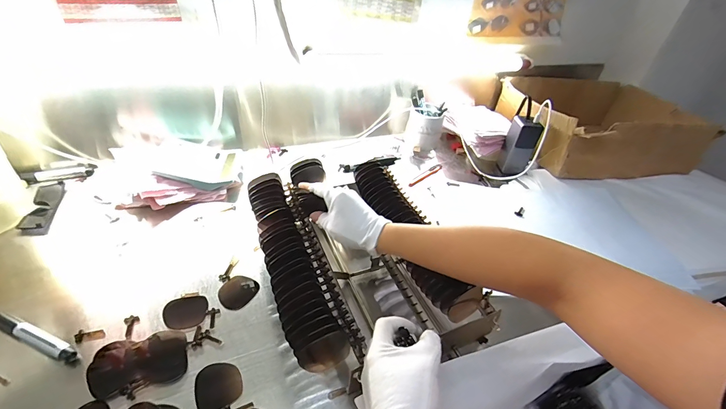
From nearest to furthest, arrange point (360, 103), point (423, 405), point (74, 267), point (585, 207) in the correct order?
point (423, 405), point (74, 267), point (585, 207), point (360, 103)

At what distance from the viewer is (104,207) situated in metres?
0.589

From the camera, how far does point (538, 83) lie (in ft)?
3.092

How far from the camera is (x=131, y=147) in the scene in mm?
697

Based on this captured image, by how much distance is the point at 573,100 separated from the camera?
41.73 inches

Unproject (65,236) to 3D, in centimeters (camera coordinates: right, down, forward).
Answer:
(-46.8, 5.0, 53.7)

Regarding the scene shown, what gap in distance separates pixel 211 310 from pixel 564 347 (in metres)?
0.444

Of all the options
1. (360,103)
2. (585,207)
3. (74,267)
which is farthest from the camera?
(360,103)

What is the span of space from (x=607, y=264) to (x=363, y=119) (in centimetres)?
71.6

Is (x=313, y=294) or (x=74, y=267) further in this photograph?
(x=74, y=267)

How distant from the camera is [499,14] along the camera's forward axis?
2.776ft

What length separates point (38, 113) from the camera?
683mm

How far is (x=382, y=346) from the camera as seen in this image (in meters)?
0.331

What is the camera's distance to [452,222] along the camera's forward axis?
2.329 feet

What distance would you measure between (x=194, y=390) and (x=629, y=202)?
0.917m

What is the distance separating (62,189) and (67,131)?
0.507 feet

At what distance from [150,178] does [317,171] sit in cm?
31.2

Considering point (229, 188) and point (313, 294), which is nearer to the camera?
point (313, 294)

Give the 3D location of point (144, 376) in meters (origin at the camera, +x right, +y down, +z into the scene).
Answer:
(-0.246, 0.194, 0.384)

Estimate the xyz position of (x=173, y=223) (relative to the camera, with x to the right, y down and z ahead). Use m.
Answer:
(-0.323, 0.032, 0.582)

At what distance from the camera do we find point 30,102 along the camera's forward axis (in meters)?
0.680

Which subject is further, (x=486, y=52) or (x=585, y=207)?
(x=486, y=52)
